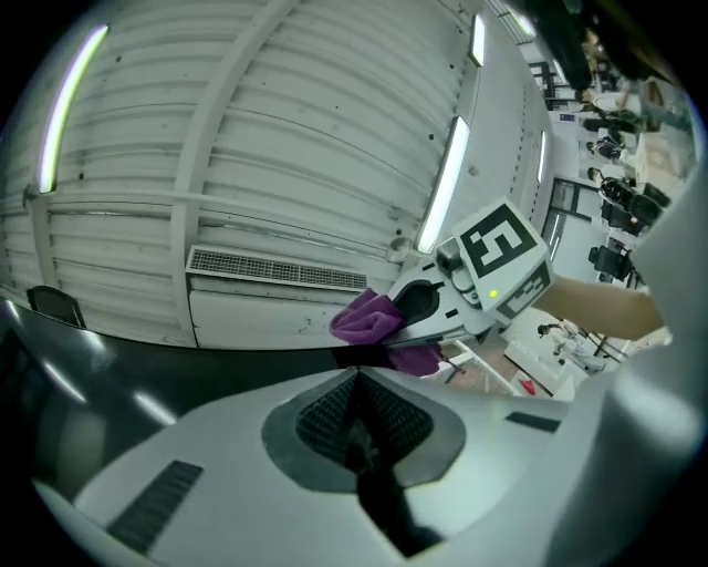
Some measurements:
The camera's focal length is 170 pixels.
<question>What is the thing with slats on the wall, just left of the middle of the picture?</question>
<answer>It's a long white vent grille.</answer>
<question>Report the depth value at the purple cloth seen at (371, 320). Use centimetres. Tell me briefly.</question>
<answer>Roughly 16.4 cm from the viewpoint.</answer>
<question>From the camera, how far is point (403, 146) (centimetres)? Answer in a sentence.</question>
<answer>I'd estimate 114.9 cm.</answer>
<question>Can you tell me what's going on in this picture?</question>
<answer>A fisheye view from a gripper shows another white gripper with a black-and-white marker block holding a purple cloth at the edge of a dark, shiny surface, with people and chairs in a large room behind.</answer>
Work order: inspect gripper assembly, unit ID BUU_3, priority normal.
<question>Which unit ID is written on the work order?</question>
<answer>BUU_3</answer>
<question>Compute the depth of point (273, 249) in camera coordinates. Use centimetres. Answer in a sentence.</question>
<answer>It's roughly 116.2 cm from the lens.</answer>
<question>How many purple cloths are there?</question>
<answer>There is one purple cloth.</answer>
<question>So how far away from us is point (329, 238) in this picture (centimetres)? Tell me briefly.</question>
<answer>Roughly 129.1 cm.</answer>
